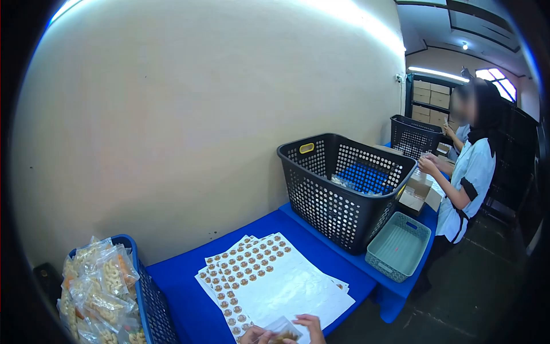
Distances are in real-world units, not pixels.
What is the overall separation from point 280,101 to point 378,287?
894mm

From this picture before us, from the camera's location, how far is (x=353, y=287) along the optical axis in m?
0.499

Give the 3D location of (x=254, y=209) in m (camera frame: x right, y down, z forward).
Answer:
(-0.127, 0.219, 0.880)

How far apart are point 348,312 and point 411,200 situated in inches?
24.21

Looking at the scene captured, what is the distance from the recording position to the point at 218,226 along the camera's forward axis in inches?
30.24

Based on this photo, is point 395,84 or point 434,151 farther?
point 395,84

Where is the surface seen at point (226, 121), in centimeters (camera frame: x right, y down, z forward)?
(-21.1, -17.8, 66.4)

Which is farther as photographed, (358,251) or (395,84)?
(395,84)

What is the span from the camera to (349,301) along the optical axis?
1.470ft

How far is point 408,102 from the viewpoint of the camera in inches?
71.38

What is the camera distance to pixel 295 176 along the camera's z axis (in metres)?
0.724

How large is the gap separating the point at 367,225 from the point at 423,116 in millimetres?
2428

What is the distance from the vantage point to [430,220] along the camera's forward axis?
25.96 inches

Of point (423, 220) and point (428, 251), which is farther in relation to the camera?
point (423, 220)

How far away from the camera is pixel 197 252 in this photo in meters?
0.692

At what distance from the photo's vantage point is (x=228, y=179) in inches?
29.07

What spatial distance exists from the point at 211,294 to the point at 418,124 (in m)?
2.095

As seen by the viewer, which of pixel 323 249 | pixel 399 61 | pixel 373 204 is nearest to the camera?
pixel 373 204

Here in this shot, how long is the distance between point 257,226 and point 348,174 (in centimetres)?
58.0

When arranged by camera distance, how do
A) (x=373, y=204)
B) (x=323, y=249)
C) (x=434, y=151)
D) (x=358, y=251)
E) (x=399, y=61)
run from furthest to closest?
(x=399, y=61), (x=434, y=151), (x=323, y=249), (x=358, y=251), (x=373, y=204)

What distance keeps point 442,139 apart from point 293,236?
1.525 m

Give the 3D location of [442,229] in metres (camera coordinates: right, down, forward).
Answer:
(0.794, 0.306, 0.533)

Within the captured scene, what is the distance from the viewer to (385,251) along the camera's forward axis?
1.918 feet
